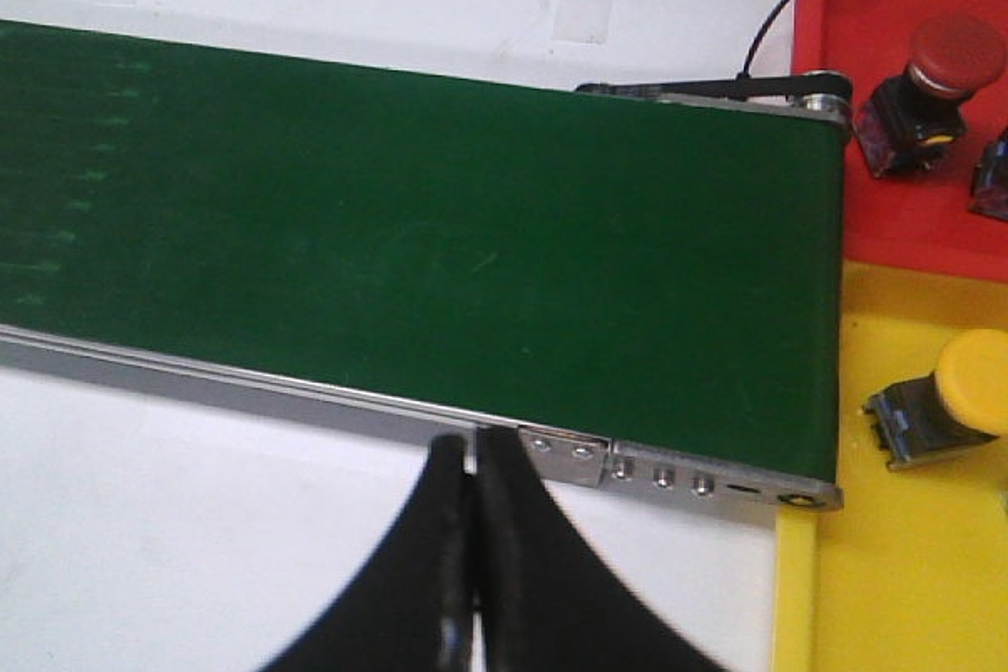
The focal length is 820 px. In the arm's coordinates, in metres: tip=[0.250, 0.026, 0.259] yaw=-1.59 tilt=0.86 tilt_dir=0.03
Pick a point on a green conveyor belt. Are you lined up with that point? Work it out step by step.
Green conveyor belt: at (609, 266)
Where the gripper would land, going straight down: (525, 644)
Offset right in the picture ≈ 0.041 m
Offset up in the picture ≈ 0.127 m
Picture right, in the arm's axes = (cos(yaw), sin(yaw)) = (cos(-1.59), sin(-1.59)) = (-0.019, -1.000)
Picture up, in the arm's axes = (-sin(yaw), cos(yaw)) = (1.000, -0.019)
Move = offset right * picture right + offset up * picture up = 0.041 * (-0.019, -1.000) + 0.127 * (1.000, -0.019) = (0.126, -0.043) m
Target = tip + move = (0.250, 0.026) + (0.126, -0.043) = (0.376, -0.017) m
Distance to move = sqrt(0.126^2 + (-0.043)^2) = 0.133 m
Lined up (within 0.02 m)? 0.133 >= 0.02, so no
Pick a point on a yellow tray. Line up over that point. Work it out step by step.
Yellow tray: at (891, 582)
Where the gripper would land, going straight down: (525, 644)
Offset right in the picture ≈ 0.147 m
Offset up in the picture ≈ 0.020 m
Picture right, in the arm's axes = (cos(yaw), sin(yaw)) = (cos(-1.59), sin(-1.59)) = (-0.019, -1.000)
Picture up, in the arm's axes = (-sin(yaw), cos(yaw)) = (1.000, -0.019)
Move = offset right * picture right + offset up * picture up = 0.147 * (-0.019, -1.000) + 0.020 * (1.000, -0.019) = (0.017, -0.147) m
Target = tip + move = (0.250, 0.026) + (0.017, -0.147) = (0.267, -0.121) m
Distance to move = sqrt(0.017^2 + (-0.147)^2) = 0.148 m
Lined up before moving (within 0.02 m)? 0.148 >= 0.02, so no
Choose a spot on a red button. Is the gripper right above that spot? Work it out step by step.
Red button: at (958, 52)
Where the gripper would land, going straight down: (525, 644)
Offset right in the picture ≈ 0.191 m
Offset up in the picture ≈ 0.213 m
Picture right, in the arm's axes = (cos(yaw), sin(yaw)) = (cos(-1.59), sin(-1.59)) = (-0.019, -1.000)
Picture up, in the arm's axes = (-sin(yaw), cos(yaw)) = (1.000, -0.019)
Move = offset right * picture right + offset up * picture up = 0.191 * (-0.019, -1.000) + 0.213 * (1.000, -0.019) = (0.209, -0.195) m
Target = tip + move = (0.250, 0.026) + (0.209, -0.195) = (0.459, -0.169) m
Distance to move = sqrt(0.209^2 + (-0.195)^2) = 0.286 m
Lined up (within 0.02 m)? 0.286 >= 0.02, so no
